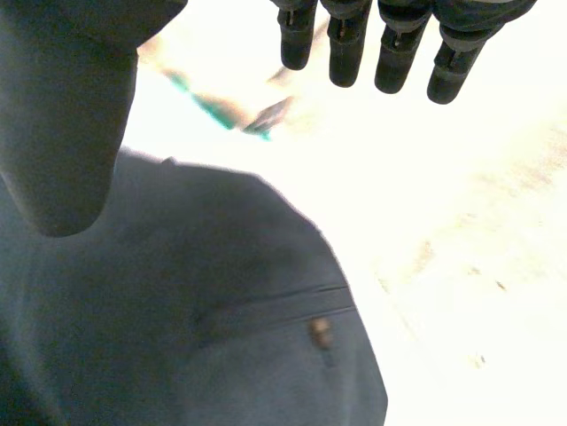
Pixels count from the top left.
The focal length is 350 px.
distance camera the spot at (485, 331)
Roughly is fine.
Somewhere near 54 cm.
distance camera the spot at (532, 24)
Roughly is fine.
Somewhere near 58 cm.
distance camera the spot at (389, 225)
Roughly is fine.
Somewhere near 67 cm.
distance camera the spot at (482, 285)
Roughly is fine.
Somewhere near 56 cm.
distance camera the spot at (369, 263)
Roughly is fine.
Somewhere near 68 cm.
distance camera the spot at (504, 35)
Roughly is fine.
Somewhere near 60 cm.
